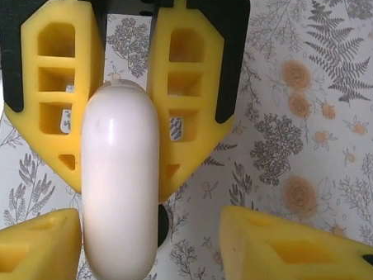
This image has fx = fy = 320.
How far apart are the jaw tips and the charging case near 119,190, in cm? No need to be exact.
Looks like 2 centimeters.
